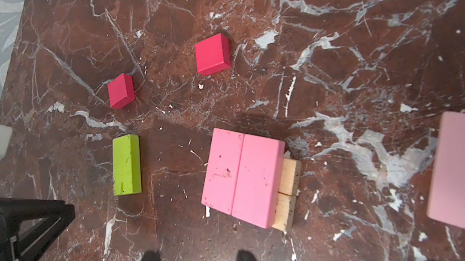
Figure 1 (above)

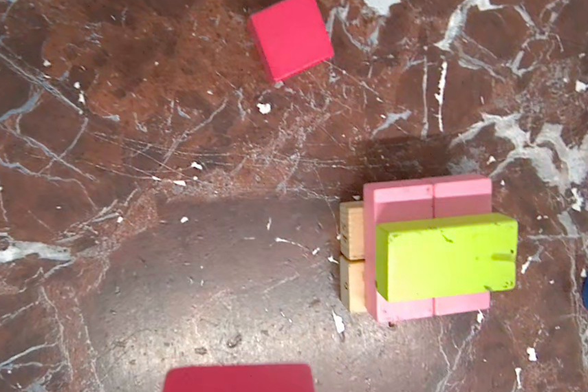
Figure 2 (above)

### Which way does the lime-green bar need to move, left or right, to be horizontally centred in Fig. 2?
Left.

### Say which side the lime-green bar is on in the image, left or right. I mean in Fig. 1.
Left.

